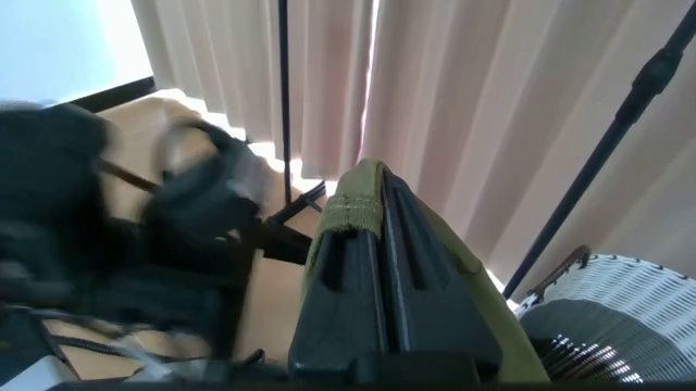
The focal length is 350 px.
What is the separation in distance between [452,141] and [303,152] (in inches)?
23.55

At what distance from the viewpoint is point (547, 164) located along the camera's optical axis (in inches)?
31.63

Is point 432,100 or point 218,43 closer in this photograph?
point 432,100

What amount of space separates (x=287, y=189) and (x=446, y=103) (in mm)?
607

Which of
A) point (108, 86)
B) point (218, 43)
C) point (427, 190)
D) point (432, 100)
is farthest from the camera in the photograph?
point (108, 86)

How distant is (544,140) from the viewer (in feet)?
2.550

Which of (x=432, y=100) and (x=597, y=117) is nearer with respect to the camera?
(x=597, y=117)

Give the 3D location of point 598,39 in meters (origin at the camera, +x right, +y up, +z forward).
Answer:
(0.444, 0.279, 0.621)

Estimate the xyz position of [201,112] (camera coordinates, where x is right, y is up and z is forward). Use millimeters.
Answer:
(-739, 427, 1782)

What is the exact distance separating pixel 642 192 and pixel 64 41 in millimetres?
2150

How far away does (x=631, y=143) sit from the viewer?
0.661 m

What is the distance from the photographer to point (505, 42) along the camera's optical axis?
720 mm

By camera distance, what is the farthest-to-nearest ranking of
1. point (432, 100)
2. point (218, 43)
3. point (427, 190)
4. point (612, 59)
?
point (218, 43), point (427, 190), point (432, 100), point (612, 59)

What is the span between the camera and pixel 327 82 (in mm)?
1110

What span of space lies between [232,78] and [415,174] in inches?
35.65

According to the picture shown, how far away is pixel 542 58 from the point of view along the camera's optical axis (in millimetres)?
659

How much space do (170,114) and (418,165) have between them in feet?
4.500

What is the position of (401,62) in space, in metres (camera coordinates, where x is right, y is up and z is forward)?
(0.139, 0.344, 0.904)

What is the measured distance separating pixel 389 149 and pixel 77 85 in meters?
1.592

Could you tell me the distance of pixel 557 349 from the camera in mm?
861

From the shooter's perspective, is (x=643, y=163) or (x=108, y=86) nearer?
(x=643, y=163)

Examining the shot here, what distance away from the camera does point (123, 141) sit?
1592 mm

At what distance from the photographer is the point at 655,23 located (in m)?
0.560
